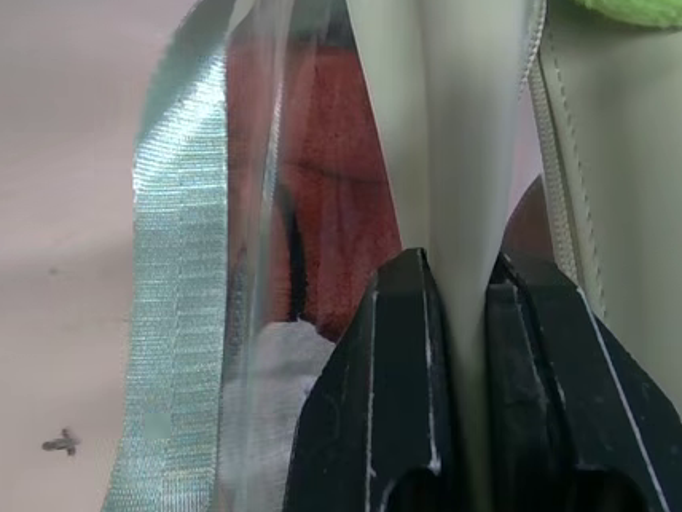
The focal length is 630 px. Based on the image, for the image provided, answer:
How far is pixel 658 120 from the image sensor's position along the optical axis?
0.341 ft

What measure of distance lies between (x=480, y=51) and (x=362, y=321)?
0.143 feet

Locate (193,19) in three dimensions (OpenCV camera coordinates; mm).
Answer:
(-33, -53, 139)

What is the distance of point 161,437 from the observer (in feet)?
0.465

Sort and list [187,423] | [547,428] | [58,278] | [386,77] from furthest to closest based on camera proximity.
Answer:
[58,278], [187,423], [386,77], [547,428]

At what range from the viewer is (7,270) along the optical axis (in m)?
0.201

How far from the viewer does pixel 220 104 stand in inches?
5.67

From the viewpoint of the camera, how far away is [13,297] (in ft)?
0.651

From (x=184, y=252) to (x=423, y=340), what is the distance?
0.090m

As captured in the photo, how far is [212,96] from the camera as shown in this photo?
14.4 cm

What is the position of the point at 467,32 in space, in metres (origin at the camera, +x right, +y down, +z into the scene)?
(0.018, -0.033, 0.088)

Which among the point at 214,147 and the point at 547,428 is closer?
the point at 547,428

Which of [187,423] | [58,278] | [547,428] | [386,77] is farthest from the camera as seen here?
[58,278]

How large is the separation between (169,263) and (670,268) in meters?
0.103

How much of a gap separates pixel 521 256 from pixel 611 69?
5.1 centimetres

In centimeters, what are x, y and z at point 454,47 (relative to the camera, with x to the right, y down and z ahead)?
(1.7, -3.0, 8.9)

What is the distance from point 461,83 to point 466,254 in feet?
0.084

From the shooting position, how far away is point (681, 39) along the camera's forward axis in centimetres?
10.7

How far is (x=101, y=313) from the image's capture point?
0.205 meters

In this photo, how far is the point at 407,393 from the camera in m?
0.064

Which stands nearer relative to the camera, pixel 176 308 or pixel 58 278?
pixel 176 308

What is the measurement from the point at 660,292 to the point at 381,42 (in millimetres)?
62

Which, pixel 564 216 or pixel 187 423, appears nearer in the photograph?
pixel 564 216
